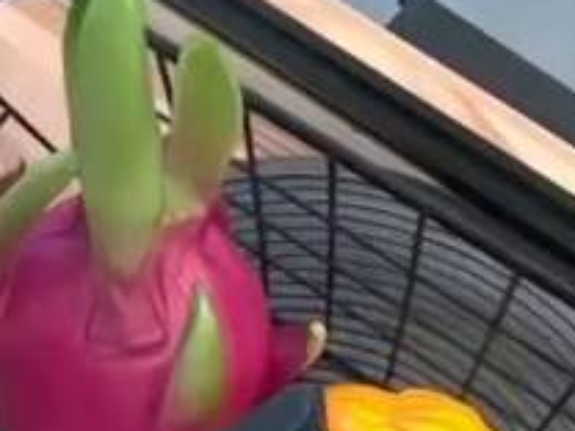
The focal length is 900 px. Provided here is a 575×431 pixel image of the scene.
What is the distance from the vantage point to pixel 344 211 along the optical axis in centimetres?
36.1

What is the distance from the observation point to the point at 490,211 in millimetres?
347

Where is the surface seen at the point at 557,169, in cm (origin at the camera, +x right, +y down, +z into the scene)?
(10.8, -1.8, 34.8)

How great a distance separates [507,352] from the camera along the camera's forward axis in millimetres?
334

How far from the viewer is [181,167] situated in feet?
0.74

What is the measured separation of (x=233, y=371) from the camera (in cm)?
24.9

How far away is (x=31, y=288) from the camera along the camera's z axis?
25.5 cm

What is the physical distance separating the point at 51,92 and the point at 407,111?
0.15 metres

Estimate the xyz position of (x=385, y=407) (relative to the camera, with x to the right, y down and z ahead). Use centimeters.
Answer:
(3.1, 5.9, 27.2)

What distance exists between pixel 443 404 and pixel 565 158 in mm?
130

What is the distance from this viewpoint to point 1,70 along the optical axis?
41.3 centimetres

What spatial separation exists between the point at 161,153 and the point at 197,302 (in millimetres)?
43

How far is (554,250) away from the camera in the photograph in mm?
338

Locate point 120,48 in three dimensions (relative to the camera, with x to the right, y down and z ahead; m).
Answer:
(-0.035, -0.036, 0.209)

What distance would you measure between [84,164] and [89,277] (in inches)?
1.45

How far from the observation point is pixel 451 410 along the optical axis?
27.1 cm
